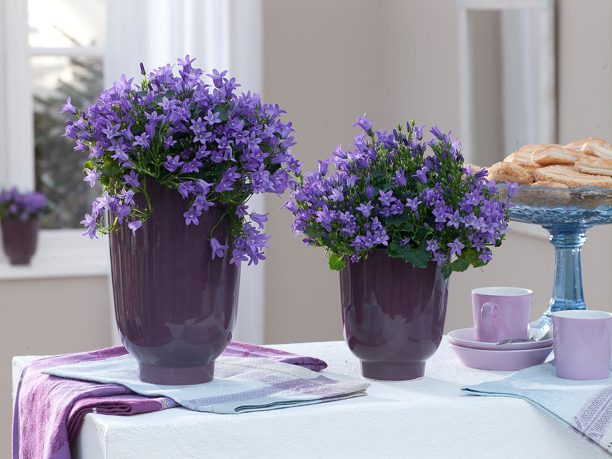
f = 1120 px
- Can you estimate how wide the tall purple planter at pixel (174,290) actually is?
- about 0.15 metres
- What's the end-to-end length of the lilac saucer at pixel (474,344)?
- about 0.14 metres
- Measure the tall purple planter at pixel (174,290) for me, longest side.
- about 0.23 metres
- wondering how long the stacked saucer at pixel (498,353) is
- about 0.13 metres
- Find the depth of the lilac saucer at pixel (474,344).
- about 1.52 metres
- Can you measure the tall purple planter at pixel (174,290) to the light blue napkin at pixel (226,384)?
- about 0.14 metres
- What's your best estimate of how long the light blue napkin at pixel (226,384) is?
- about 0.39 metres
